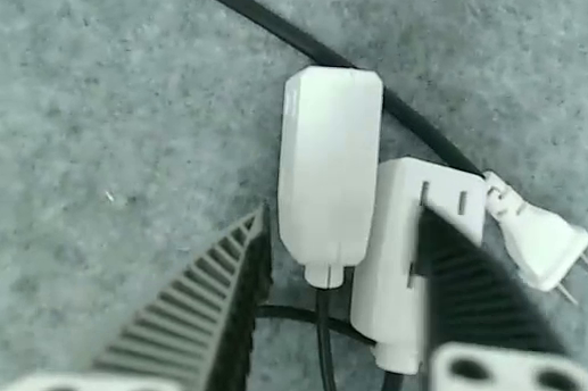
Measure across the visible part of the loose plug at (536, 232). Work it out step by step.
Physical size: about 2.1 cm
Opposite edges: (516, 265), (549, 211)
Apparent size = sqrt((549 - 516)^2 + (265 - 211)^2) = 63 px
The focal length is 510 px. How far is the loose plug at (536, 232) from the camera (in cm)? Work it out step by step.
Depth = focal length * physical size / apparent size = 510 * 2.1 / 63 = 17.0 cm
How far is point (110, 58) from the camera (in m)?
0.140
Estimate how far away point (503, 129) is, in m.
0.173
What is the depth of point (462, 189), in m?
0.143
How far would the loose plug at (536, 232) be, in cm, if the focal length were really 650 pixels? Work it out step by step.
Depth = focal length * physical size / apparent size = 650 * 2.1 / 63 = 21.7 cm
